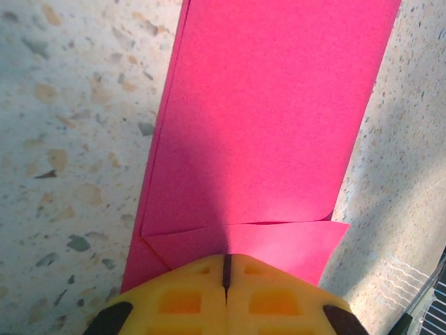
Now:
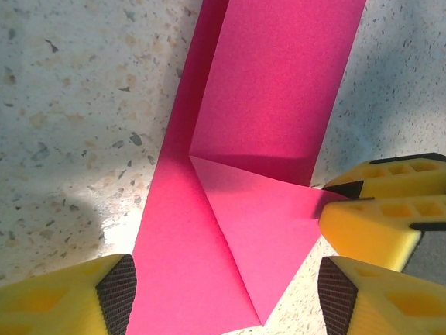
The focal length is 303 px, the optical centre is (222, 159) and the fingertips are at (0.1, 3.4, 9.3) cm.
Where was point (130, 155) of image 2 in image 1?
[71, 268]
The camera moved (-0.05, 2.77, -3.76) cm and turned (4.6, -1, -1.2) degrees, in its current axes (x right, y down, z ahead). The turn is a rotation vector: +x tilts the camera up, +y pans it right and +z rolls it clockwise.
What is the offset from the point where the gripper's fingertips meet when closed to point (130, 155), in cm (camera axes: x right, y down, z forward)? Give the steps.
In image 1: (71, 268)
Lens distortion: small
With the camera's turn undone = (71, 268) rotated by (-4.6, 1, 1.2) degrees = (70, 292)
Disparity in y = 292 − 155 = 137 px
Pixels from centre = 292 − 159 = 133 px
Depth = (focal length × move down − pixels from centre × move ahead) ÷ disparity = (303 × 2.77 − 133 × (-3.76)) ÷ 137 = (839.31 − (-500.08)) ÷ 137 = 1339.39 ÷ 137 = 9.8 cm
Right of the camera = (x − centre x) × depth ÷ focal length = (130 − 222) × 9.8 ÷ 303 = -3.0 cm
Down from the camera = (y − centre y) × depth ÷ focal length = (155 − 159) × 9.8 ÷ 303 = -0.1 cm
From the fingertips = (right, down, depth) − fingertips = (-3.0, -0.1, 9.8) − (0.1, 3.4, 9.3) = (-3.1, -3.5, 0.5) cm
Is that point where the fingertips would close? no
